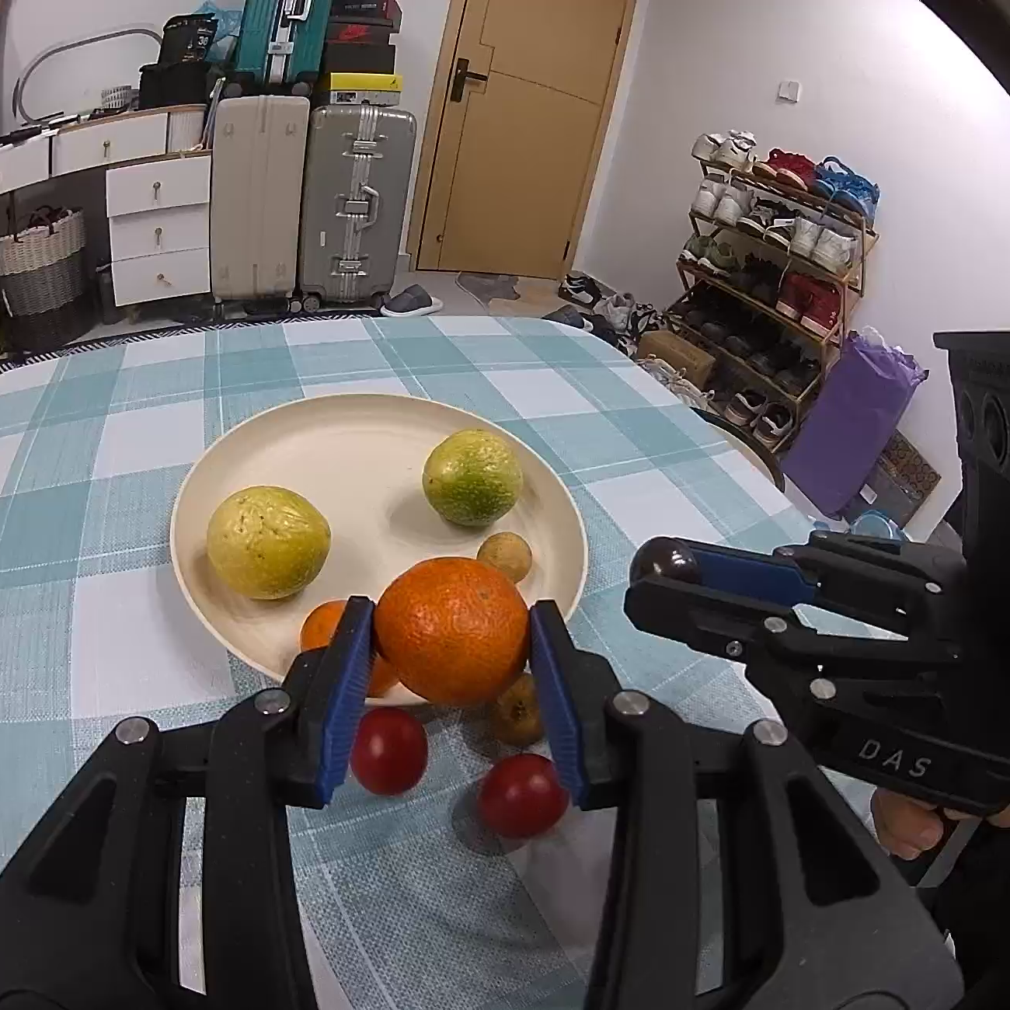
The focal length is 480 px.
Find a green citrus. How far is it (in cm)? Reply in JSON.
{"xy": [471, 478], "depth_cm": 25.5}
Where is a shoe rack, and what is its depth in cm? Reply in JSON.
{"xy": [767, 256], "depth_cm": 144.3}
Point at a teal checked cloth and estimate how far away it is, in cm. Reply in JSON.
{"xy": [76, 435], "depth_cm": 28.6}
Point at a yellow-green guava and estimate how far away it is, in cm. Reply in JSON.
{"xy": [268, 541], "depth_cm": 19.4}
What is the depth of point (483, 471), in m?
0.26
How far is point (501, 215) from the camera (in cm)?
220.4
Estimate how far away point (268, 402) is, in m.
0.36
